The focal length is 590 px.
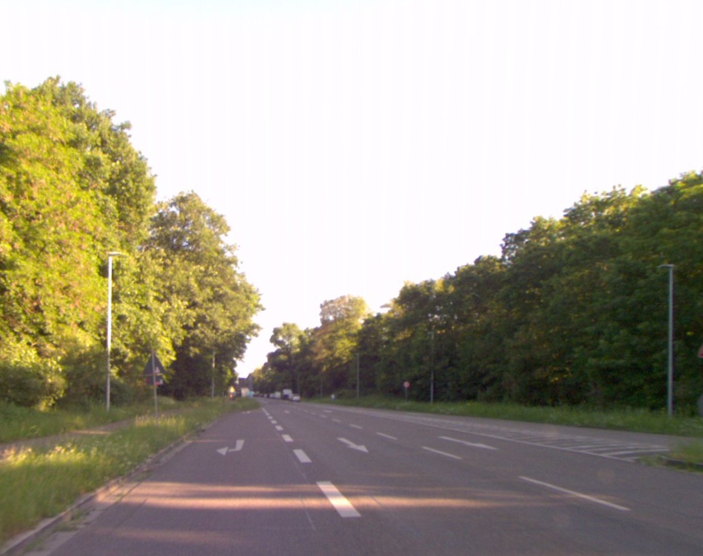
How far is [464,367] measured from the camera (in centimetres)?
6369

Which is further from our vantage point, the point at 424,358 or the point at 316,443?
the point at 424,358

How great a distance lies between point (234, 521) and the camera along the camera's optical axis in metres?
7.23

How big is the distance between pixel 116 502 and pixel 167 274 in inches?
1542

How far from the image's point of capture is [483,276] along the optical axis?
6688cm

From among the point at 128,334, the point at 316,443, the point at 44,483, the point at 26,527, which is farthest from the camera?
the point at 128,334

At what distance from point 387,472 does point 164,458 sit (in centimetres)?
599

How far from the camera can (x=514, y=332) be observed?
5825cm

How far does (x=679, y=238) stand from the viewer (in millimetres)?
38476

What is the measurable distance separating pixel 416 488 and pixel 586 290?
1469 inches

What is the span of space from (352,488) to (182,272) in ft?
127

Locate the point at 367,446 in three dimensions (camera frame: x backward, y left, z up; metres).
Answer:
(-17.94, -0.42, -5.13)

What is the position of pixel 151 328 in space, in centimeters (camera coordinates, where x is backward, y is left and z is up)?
(-3509, 1238, -297)

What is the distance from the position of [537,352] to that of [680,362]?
11.8 metres

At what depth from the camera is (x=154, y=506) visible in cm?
817

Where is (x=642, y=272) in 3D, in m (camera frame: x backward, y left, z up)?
(-40.46, -17.22, -0.06)

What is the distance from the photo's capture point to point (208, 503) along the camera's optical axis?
847cm

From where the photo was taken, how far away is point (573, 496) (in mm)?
9501

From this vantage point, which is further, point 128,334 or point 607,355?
point 607,355

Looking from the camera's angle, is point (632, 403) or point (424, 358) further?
point (424, 358)

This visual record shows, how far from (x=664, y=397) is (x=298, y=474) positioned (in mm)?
31445

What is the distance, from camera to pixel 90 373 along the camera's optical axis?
2525 cm

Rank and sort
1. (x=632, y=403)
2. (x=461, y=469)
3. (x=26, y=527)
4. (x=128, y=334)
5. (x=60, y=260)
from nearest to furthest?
(x=26, y=527) < (x=461, y=469) < (x=60, y=260) < (x=128, y=334) < (x=632, y=403)
